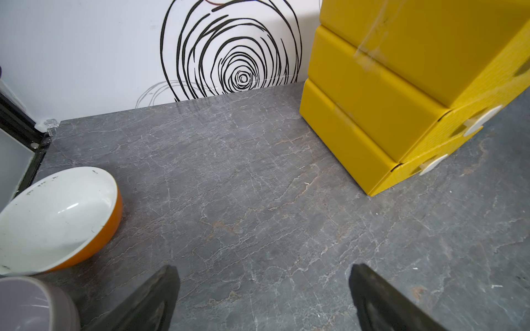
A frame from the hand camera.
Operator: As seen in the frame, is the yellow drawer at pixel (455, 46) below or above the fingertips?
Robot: above
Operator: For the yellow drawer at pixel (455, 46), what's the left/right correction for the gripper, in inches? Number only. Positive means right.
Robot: 5.7
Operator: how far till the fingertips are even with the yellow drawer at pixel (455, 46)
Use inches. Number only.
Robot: 3.9
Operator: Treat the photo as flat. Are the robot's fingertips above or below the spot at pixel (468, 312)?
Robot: above
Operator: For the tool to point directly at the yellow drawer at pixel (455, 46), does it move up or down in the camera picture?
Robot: up
